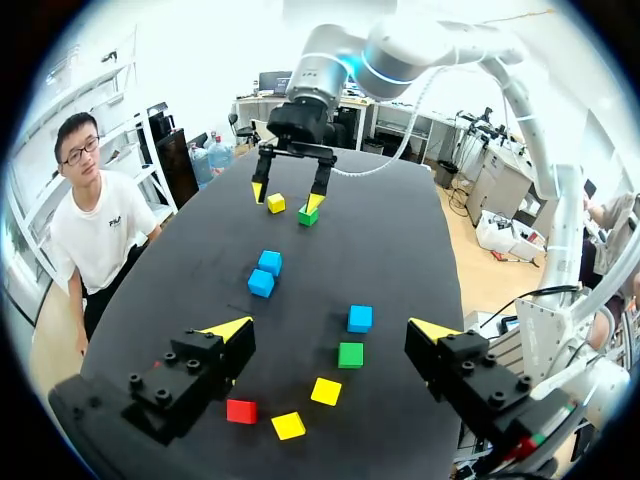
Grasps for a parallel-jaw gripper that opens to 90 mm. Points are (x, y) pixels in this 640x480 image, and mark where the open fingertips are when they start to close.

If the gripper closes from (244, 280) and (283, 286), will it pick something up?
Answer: Yes

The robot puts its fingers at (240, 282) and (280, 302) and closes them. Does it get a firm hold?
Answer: Yes

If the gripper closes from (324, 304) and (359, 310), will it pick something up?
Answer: No

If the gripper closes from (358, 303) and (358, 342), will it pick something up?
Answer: Yes

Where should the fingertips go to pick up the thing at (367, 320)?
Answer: [[339, 319], [375, 323]]

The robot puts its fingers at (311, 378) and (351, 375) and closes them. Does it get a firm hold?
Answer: No

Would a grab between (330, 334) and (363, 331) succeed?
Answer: No

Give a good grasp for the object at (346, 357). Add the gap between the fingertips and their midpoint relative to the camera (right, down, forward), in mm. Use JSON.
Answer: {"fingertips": [[329, 357], [367, 357]], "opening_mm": 52, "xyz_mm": [25, 154, 255]}

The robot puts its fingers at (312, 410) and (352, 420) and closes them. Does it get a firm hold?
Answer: No

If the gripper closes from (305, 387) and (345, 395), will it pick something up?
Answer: Yes

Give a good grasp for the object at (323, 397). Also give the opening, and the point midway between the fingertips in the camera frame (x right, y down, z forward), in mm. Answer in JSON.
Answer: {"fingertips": [[305, 386], [344, 397]], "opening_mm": 52, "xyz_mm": [-6, 189, 220]}

